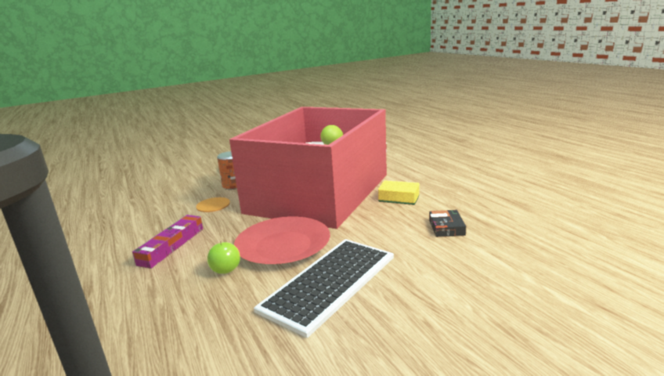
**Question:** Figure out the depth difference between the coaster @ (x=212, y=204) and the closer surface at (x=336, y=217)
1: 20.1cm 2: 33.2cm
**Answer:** 1

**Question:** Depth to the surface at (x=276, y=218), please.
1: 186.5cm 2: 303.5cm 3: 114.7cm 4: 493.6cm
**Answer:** 3

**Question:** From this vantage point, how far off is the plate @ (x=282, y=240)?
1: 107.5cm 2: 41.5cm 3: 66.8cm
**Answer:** 1

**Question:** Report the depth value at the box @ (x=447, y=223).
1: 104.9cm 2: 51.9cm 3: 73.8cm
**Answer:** 1

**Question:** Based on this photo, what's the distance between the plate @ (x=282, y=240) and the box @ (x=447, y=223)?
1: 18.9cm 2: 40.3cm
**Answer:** 2

